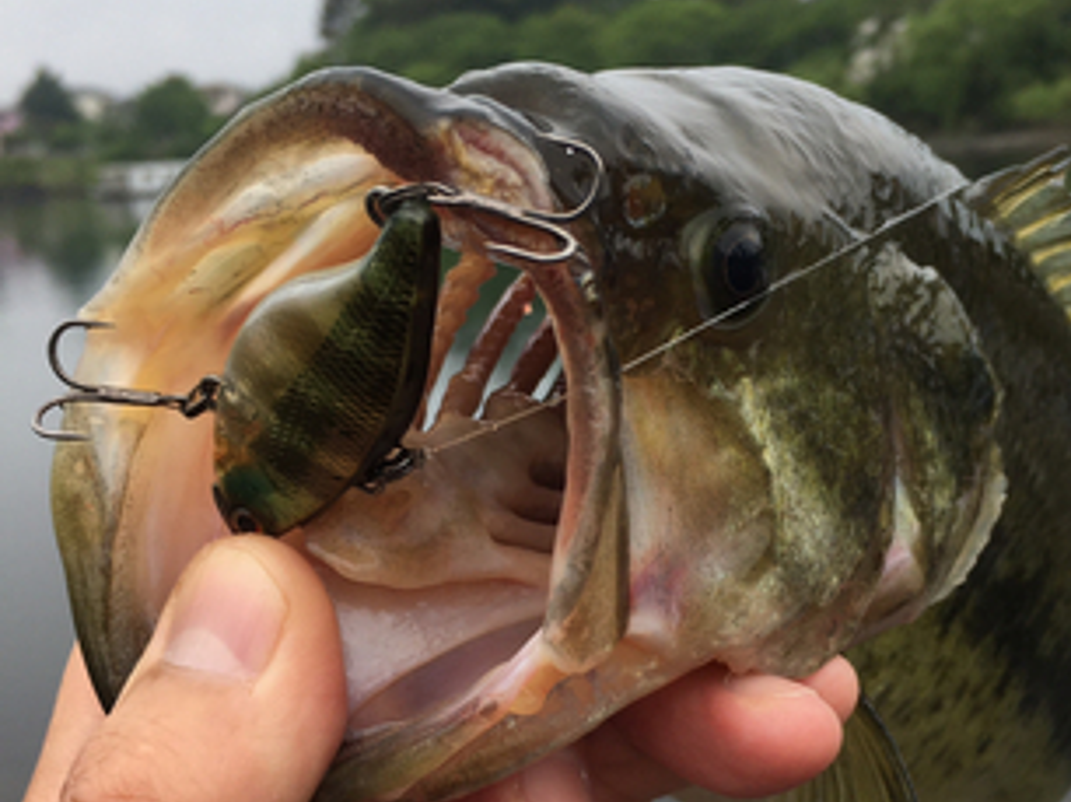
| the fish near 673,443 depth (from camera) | 18.1 centimetres |
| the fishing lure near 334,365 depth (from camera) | 16.2 centimetres |
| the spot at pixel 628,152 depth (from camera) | 18.1 centimetres |
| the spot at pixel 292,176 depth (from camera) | 17.1 centimetres |
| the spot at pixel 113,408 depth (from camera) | 17.8 centimetres |
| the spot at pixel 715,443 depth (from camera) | 18.7 centimetres |
